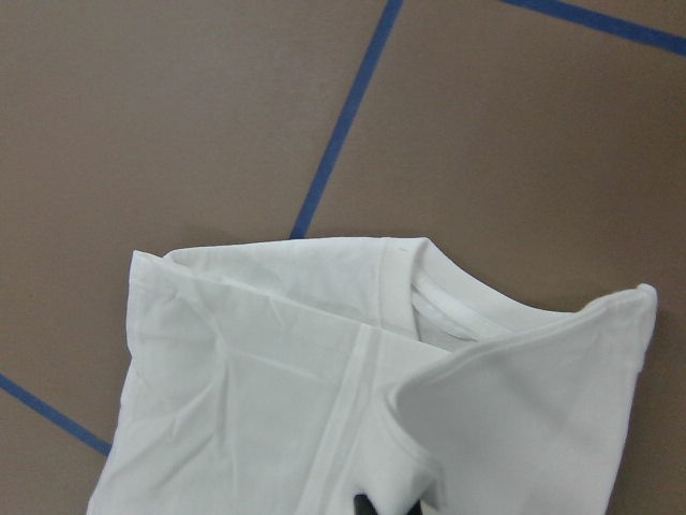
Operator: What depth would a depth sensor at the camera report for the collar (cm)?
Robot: It's roughly 29.9 centimeters from the lens.
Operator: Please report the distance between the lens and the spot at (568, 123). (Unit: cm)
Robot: About 29.2 centimeters from the camera.
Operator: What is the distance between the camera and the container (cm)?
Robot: I'd need a view that shows the container, and this one doesn't.
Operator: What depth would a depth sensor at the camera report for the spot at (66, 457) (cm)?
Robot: Roughly 37.6 centimeters.
